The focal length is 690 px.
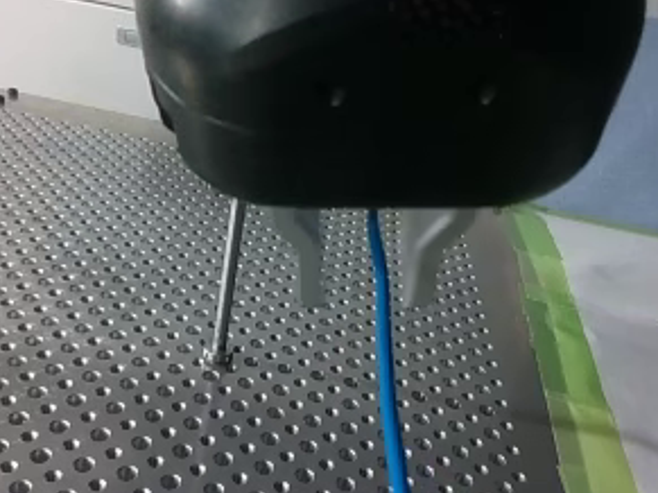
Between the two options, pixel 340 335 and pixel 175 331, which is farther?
pixel 340 335

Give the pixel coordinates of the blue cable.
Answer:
[385, 405]

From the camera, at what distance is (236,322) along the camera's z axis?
0.448 meters

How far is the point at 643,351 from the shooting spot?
517mm

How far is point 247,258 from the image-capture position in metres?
0.524

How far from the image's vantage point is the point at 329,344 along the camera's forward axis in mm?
440

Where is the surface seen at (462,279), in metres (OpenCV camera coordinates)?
(0.109, 0.027, 0.566)

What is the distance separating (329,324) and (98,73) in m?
0.869

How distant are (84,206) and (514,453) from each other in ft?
1.215

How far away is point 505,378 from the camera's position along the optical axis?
0.448 m

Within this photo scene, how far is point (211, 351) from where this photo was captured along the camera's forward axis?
0.400 metres

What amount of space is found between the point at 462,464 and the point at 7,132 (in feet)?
1.710

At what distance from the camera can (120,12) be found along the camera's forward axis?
111.6 centimetres

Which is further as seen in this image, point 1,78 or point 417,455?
point 1,78

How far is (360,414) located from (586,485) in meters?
0.126

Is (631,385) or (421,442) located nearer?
(421,442)

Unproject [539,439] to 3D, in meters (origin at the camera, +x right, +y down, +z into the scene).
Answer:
(0.121, 0.112, 0.397)

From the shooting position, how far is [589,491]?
1.202 ft
